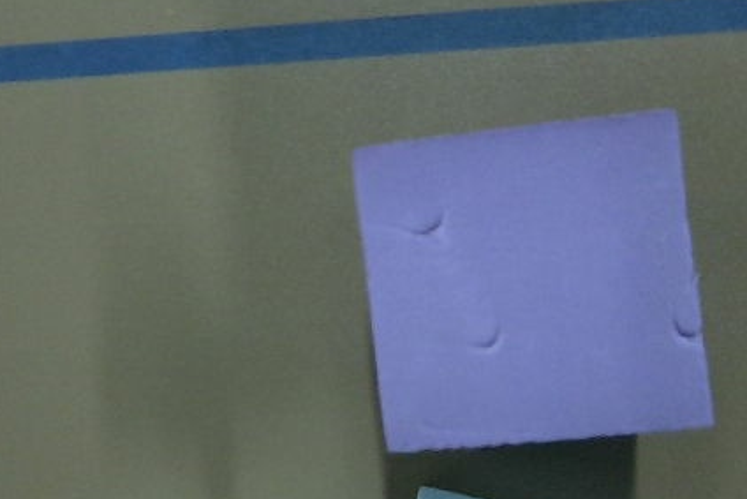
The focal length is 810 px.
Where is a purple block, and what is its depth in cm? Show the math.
Position in the image: (532, 275)
Edges: (371, 304), (693, 267)
Size in pixels = √((693 − 371)² + (304 − 267)²) = 324 px
Actual size ≈ 6.9 cm
Depth = focal length × actual size / size in pixels = 810 × 6.9 / 324 = 17.2 cm
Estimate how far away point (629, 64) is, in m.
0.233
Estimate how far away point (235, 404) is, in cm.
24.7
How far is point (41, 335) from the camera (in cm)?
25.5
